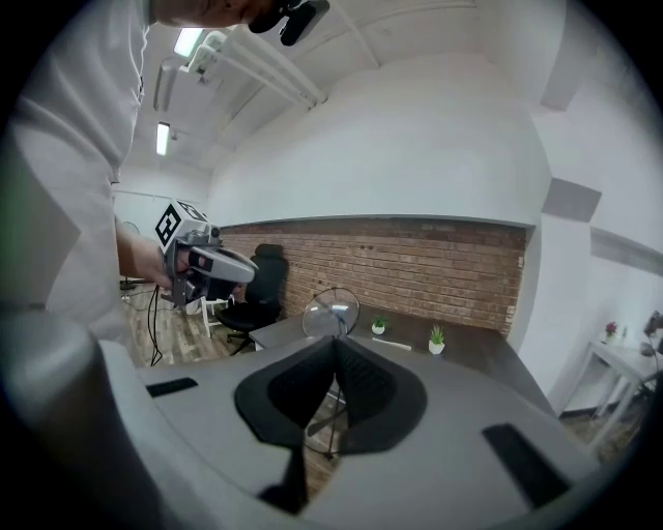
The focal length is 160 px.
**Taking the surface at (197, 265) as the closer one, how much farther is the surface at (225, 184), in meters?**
2.49

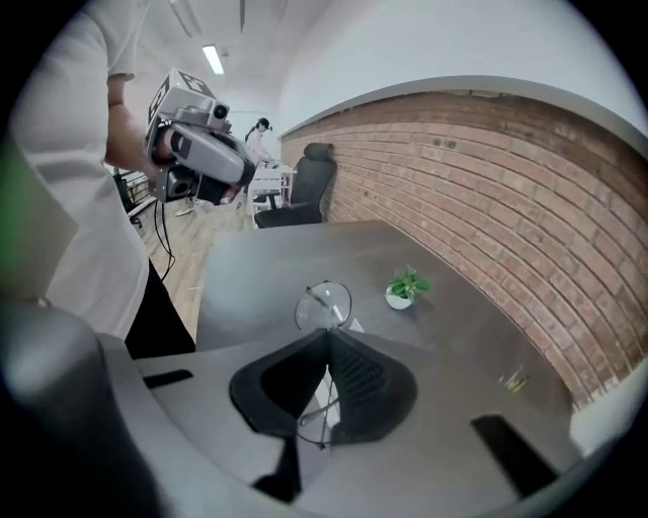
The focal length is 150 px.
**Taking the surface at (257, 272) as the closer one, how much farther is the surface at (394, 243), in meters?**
0.23

